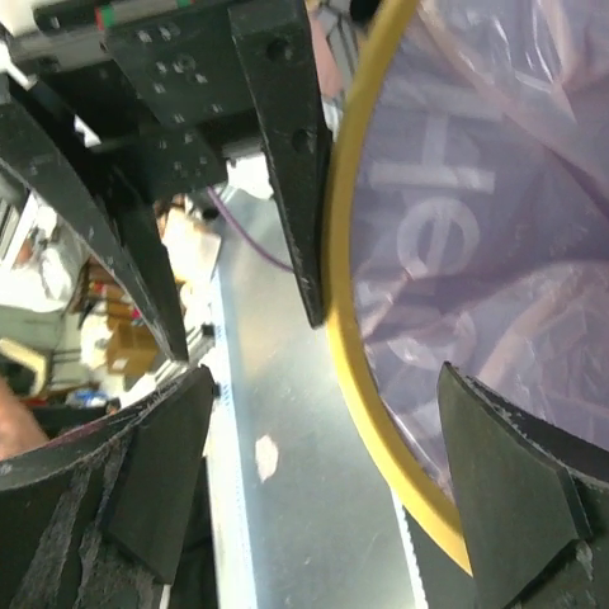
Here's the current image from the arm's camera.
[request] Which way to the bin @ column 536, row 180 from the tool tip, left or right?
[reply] Confirmed: right.
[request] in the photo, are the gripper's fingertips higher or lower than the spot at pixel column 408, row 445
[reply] In the photo, the gripper's fingertips appear higher than the spot at pixel column 408, row 445.
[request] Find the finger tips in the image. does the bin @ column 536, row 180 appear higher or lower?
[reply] In the image, the bin @ column 536, row 180 appears higher than the finger tips.
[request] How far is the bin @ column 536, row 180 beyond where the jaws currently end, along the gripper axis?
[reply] 10.8 centimetres or so.
